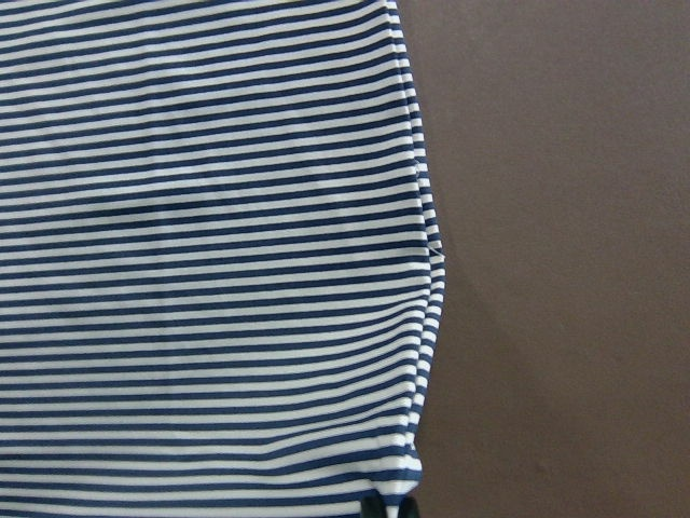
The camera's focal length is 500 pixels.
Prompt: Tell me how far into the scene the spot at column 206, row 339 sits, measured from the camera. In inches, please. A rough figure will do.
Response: About 9 in from the camera.

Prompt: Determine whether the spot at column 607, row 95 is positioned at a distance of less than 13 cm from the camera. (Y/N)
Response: N

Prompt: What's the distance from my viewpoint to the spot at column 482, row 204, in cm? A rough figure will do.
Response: Approximately 20 cm.

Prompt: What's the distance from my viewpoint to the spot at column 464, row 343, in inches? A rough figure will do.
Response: 8 in or so.

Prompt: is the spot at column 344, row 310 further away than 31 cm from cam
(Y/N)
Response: N

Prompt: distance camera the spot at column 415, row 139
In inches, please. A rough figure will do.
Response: I'd say 8 in.

